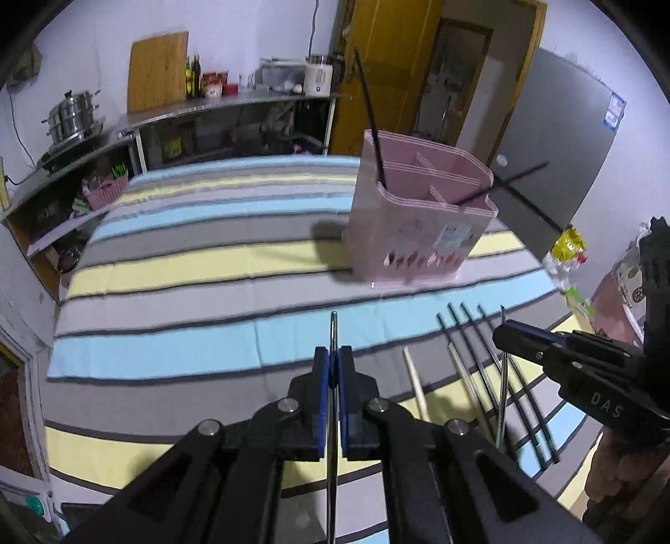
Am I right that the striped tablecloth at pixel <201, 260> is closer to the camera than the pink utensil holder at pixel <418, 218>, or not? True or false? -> False
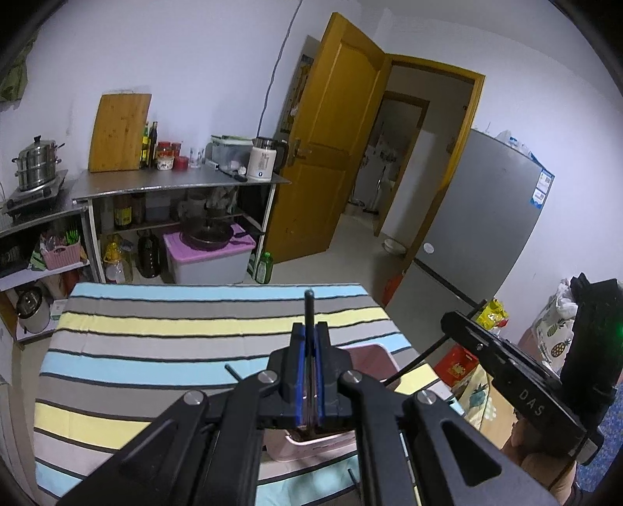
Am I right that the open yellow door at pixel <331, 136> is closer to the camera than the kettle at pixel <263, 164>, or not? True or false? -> False
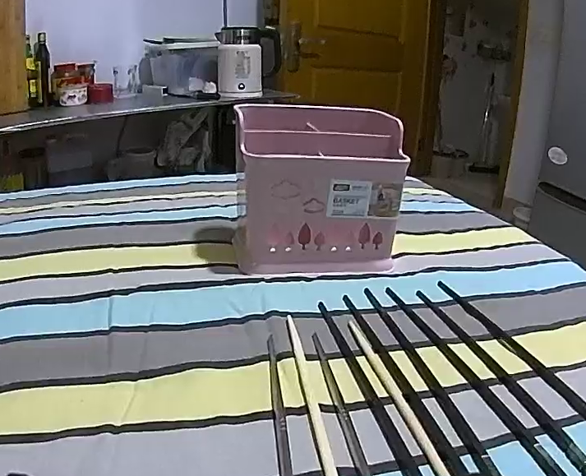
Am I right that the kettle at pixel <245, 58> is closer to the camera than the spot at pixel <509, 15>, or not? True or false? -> True
